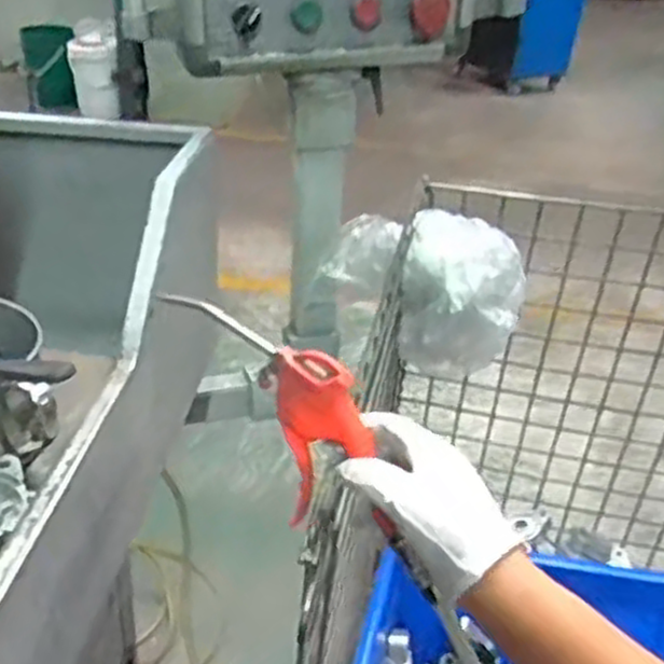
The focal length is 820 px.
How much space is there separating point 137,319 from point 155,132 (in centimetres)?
27.4

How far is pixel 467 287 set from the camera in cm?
90.6

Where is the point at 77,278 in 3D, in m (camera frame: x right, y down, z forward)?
(-0.293, -0.059, 0.934)

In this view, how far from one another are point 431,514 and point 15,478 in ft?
0.895

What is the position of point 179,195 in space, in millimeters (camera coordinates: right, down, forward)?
(-137, -118, 740)

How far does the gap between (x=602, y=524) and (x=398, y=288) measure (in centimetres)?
73.4

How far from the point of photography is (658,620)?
1124 millimetres

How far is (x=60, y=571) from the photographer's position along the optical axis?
1.660 ft

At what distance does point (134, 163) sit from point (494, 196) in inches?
20.20

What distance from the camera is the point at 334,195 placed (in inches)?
38.18

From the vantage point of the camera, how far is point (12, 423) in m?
0.548

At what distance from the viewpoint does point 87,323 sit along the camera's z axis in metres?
0.952

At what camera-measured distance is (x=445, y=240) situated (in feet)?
3.114

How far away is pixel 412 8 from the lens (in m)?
0.855

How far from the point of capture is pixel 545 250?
3.858 feet

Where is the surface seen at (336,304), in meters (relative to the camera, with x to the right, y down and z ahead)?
(0.003, -0.030, 1.030)

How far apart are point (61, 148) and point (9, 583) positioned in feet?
1.860

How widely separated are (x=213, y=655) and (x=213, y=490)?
0.344 metres
